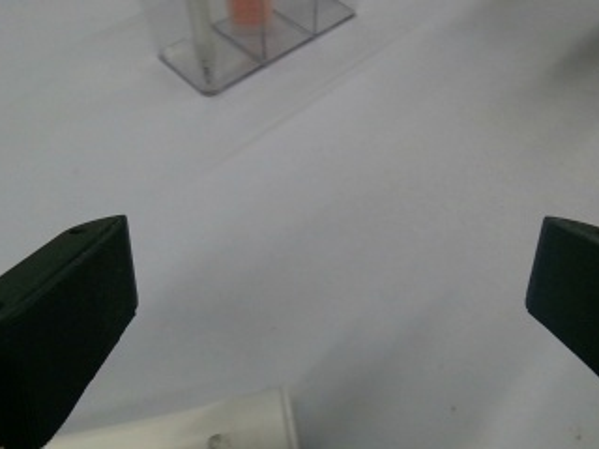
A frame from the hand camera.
Query: farther from camera: the white cylinder near (193, 427) than the point at (409, 339)?
Result: no
Query: Along the viewing direction, how far away is the point at (188, 182)?
Result: 201 mm
Query: Which is further into the scene, the point at (553, 311) or the point at (302, 101)?
Result: the point at (302, 101)
Query: I'm checking: the point at (521, 414) further than 90 mm from the camera?
Result: yes
Query: Please report the distance between the lens and the point at (51, 341).
Result: 64 mm
